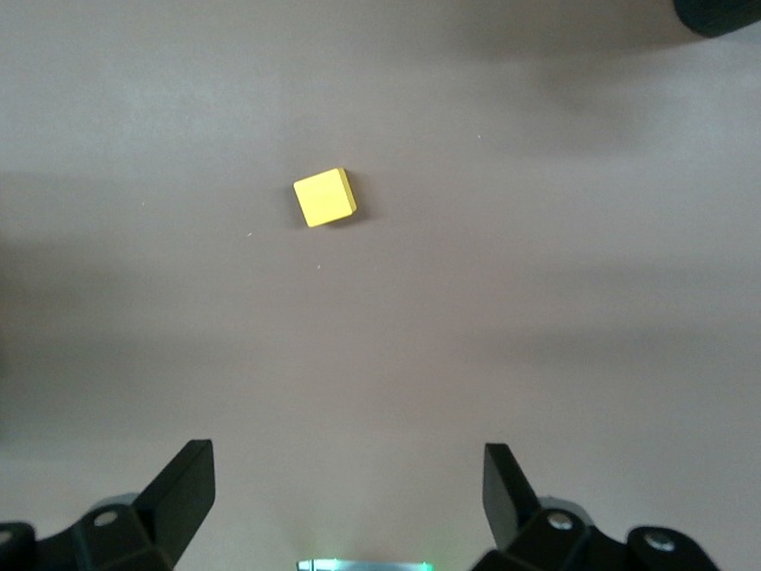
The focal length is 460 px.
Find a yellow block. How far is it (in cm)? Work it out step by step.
Position in the image: (326, 199)
Opposite edges: (300, 206), (351, 189)
Apparent size = sqrt((351 - 300)^2 + (206 - 189)^2) = 54 px
True size ≈ 5.6 cm
Depth = focal length * true size / apparent size = 460 * 5.6 / 54 = 47.7 cm
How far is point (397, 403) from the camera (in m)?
0.586
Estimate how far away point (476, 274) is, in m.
0.538
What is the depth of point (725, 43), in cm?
46.5
